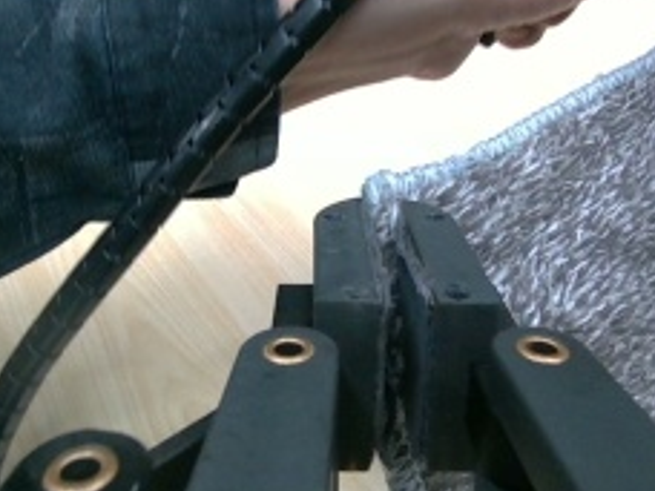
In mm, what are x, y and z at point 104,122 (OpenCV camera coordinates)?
(-57, -32, 157)

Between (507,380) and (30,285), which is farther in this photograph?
(30,285)

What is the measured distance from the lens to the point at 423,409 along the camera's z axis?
8.3 cm

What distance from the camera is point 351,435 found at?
0.084 meters

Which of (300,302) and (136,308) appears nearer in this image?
(300,302)

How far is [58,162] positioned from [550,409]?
0.137m

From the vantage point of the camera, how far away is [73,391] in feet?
0.817

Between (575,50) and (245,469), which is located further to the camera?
(575,50)

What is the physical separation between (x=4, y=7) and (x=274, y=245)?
17.9 centimetres

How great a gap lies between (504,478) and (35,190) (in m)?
0.139

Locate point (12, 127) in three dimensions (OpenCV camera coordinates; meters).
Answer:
(-0.078, -0.029, 0.152)

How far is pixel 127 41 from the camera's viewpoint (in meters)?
0.151

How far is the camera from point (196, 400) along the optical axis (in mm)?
245

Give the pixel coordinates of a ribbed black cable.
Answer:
[191, 173]

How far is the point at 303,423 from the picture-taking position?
0.062m

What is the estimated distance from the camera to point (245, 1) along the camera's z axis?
0.500ft

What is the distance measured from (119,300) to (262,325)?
0.226ft

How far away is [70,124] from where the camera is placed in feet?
0.510
